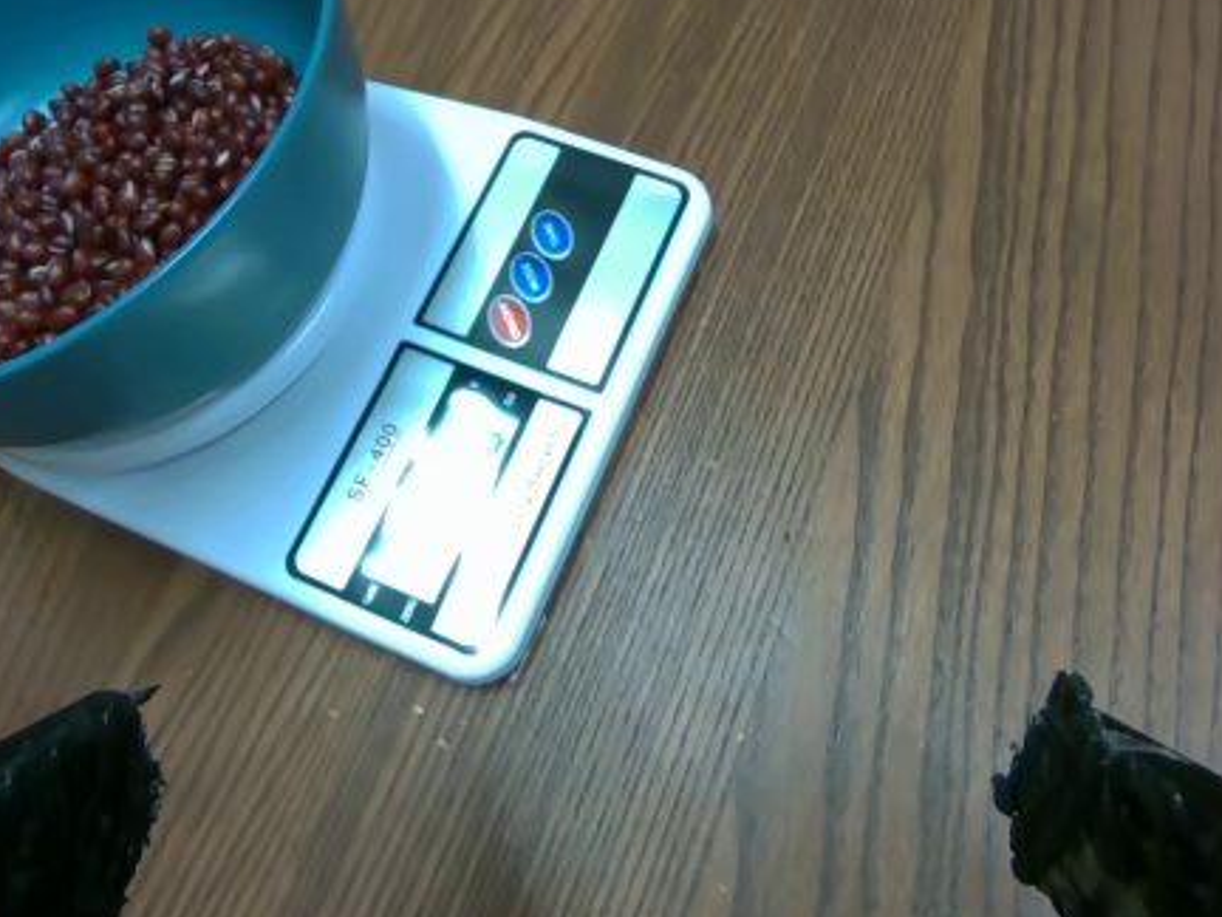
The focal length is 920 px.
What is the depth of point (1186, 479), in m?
0.22
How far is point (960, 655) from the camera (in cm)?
21.5
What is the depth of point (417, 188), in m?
0.27
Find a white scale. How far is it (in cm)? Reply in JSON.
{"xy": [377, 479], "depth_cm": 23.6}
